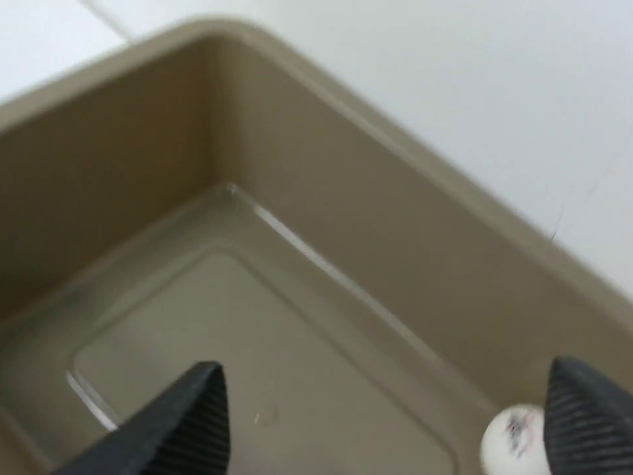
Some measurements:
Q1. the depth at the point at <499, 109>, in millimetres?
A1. The point at <499, 109> sits about 253 mm away.

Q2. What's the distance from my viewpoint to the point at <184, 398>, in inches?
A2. It's 3.9 in away.

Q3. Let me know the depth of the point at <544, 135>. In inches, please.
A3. Approximately 9.6 in.

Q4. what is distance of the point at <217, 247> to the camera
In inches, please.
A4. I'd say 13.5 in.

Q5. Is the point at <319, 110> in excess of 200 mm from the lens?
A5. Yes.

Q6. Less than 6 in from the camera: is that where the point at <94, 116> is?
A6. No.

